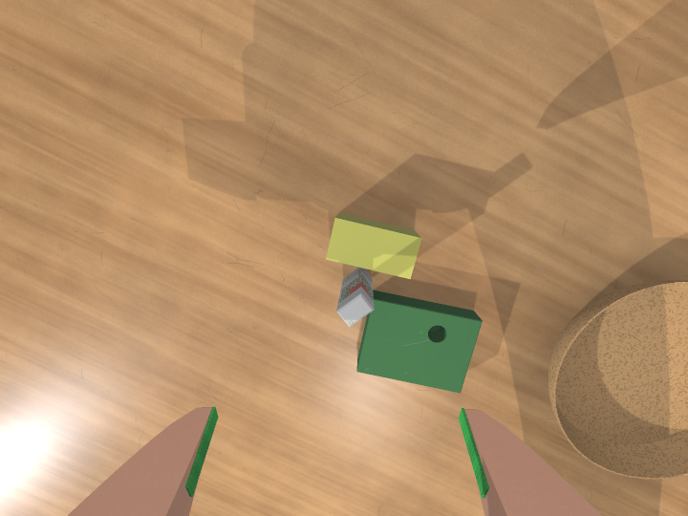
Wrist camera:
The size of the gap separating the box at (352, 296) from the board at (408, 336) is 7 mm.
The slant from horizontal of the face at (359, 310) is 1 deg.
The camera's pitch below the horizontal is 77 deg.
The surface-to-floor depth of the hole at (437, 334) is 15 mm.
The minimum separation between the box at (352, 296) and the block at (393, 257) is 5 mm.
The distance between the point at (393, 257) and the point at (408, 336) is 51 mm.
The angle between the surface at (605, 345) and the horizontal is 0 deg.
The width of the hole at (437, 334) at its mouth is 11 mm.
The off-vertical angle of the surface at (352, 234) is 90 deg.
